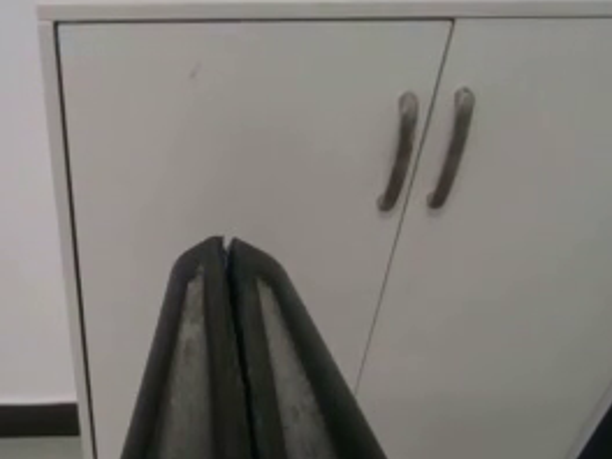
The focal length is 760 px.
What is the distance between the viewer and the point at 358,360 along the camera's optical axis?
0.618 meters

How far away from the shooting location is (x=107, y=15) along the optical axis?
39.7cm

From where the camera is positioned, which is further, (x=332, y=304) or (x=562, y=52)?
(x=332, y=304)

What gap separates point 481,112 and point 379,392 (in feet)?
0.859

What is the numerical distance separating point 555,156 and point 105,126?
289 mm

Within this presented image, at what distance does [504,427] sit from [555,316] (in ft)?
0.452

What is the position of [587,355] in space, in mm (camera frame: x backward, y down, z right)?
(-662, 105, 224)

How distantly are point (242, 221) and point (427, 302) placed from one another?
0.169 metres

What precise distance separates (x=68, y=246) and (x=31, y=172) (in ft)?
0.959

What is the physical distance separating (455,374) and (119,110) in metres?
0.369

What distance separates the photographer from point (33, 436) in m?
0.972

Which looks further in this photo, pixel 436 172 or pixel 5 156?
pixel 5 156

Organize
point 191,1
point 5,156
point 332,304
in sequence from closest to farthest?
point 191,1
point 332,304
point 5,156

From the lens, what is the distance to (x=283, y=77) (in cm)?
44.7

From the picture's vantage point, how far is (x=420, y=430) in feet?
2.278

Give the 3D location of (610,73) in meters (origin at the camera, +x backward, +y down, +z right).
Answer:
(-0.498, -0.091, 0.176)

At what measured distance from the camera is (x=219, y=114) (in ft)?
1.478

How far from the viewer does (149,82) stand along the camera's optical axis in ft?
1.397

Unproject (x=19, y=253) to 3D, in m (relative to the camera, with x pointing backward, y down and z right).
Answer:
(-0.792, 0.025, -0.313)

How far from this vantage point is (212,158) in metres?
0.469

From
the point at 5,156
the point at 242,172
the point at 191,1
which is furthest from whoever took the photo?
the point at 5,156

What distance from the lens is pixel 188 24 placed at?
0.412 meters

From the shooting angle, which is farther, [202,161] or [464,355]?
[464,355]
